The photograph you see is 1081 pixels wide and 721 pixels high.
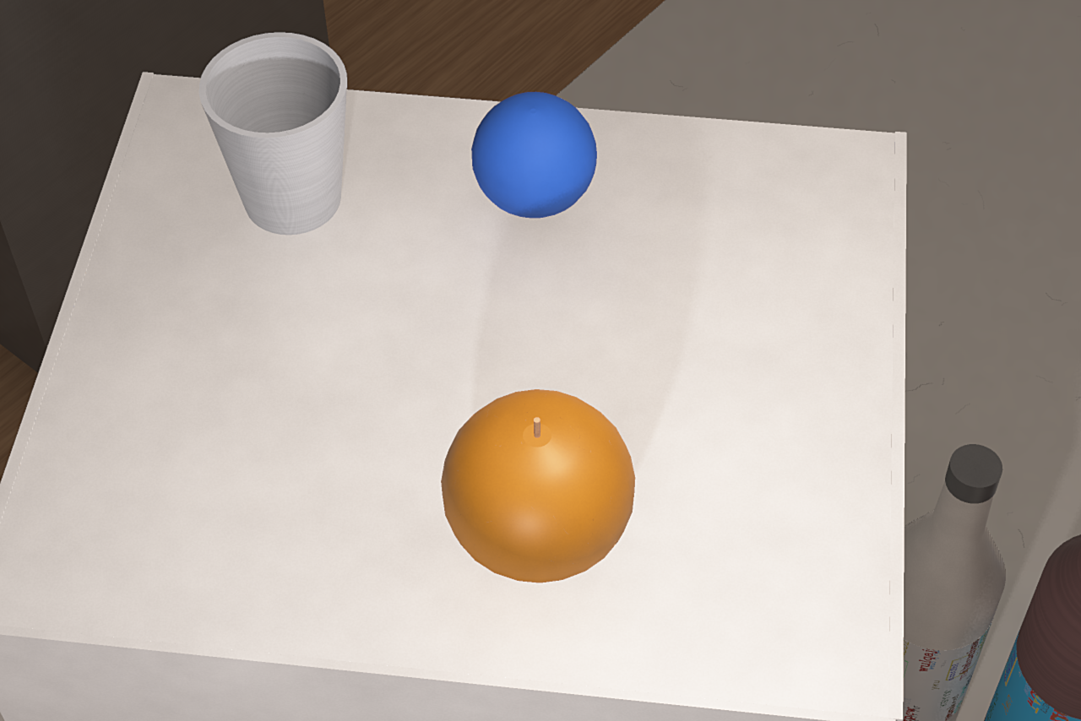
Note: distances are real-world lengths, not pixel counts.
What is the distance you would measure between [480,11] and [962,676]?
190.2cm

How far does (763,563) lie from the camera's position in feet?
2.544

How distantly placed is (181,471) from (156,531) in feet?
0.100

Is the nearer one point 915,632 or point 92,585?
point 92,585

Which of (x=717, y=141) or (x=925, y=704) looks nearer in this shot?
(x=717, y=141)

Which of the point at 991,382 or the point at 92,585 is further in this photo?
the point at 991,382

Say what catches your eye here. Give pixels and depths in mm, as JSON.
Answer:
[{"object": "ball", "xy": [534, 154], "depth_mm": 844}]

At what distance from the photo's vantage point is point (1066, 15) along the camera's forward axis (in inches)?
68.71

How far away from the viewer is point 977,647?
1204mm

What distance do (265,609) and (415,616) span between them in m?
0.061

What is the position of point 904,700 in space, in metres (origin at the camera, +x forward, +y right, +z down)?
(1.247, 0.239, 0.223)

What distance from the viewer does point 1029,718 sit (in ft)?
3.885

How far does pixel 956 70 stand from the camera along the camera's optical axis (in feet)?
5.591

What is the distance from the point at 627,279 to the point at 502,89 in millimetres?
2008

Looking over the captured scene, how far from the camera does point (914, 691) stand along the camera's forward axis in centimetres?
123.4

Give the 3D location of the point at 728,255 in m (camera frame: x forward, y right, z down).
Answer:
(0.874, 0.086, -0.048)

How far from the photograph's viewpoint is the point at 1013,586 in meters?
1.386

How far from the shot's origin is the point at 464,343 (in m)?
0.845
